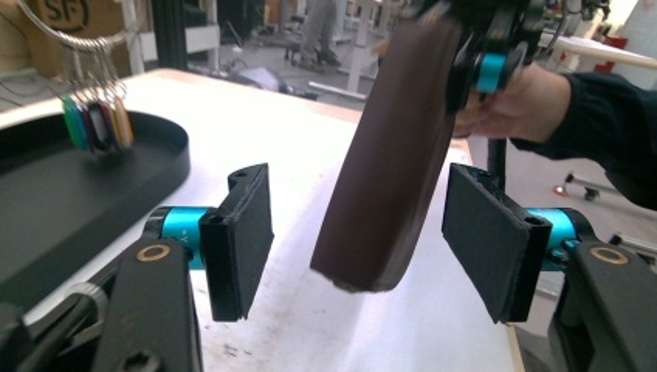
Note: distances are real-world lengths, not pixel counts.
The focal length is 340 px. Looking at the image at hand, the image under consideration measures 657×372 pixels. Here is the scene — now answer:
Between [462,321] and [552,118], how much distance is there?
18.6 cm

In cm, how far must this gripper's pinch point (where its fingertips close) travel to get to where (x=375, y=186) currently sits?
2.9

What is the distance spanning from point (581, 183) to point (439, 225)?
2278mm

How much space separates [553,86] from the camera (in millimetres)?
271

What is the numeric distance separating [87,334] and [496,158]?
1.134 feet

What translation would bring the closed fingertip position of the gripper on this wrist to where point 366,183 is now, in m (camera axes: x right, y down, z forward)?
(0.006, -0.008, 0.028)

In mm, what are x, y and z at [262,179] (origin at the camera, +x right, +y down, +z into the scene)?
(-21, -2, 105)

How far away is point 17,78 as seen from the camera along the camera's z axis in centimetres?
205.3

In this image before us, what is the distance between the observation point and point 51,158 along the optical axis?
12.41 inches

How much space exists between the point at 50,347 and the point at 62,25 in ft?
8.454

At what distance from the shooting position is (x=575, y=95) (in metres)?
0.275

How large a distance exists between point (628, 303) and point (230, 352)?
0.602ft

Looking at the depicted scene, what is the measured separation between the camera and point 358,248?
0.463 feet

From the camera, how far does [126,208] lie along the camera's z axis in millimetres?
244

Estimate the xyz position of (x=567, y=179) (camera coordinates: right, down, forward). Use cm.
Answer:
(150.3, -4.4, 209.8)

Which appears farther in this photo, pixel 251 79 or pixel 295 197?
pixel 251 79

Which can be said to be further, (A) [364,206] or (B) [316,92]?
(B) [316,92]

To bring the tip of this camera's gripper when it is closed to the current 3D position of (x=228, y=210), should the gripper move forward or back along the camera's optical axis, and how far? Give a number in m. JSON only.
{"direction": "back", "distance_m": 0.029}

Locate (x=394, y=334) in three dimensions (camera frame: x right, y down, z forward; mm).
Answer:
(42, 94, 212)

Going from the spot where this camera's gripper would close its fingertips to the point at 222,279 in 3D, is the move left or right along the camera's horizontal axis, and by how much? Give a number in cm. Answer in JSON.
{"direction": "left", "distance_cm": 3.6}

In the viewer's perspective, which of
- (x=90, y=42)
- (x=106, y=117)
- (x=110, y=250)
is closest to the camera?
(x=110, y=250)

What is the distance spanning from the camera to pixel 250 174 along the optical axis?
105 mm

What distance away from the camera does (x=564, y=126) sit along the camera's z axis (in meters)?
0.284

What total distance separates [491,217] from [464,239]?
0.050 ft

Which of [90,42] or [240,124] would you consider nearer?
[90,42]

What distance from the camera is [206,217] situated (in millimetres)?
83

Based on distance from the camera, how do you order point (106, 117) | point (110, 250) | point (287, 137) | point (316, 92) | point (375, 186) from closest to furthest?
1. point (375, 186)
2. point (110, 250)
3. point (106, 117)
4. point (287, 137)
5. point (316, 92)
